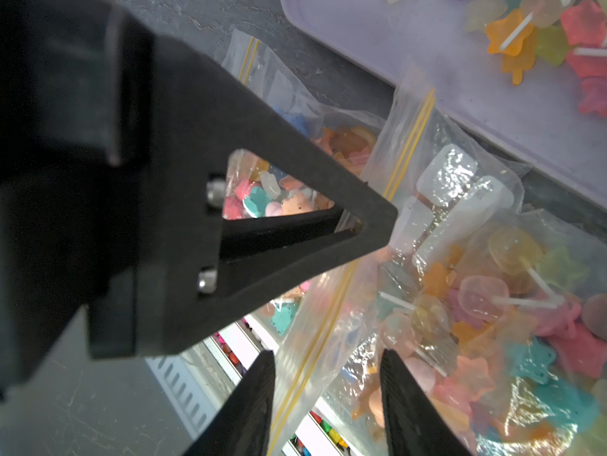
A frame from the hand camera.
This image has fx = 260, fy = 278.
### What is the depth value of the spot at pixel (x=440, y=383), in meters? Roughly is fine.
0.13 m

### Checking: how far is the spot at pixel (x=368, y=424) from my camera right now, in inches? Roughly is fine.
6 in

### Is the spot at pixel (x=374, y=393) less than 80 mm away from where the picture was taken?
no

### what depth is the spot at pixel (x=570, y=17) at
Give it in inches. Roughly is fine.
4 in

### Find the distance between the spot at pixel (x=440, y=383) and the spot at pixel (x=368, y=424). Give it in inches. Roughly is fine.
2 in

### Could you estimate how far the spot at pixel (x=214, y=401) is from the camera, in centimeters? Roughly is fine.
23 cm

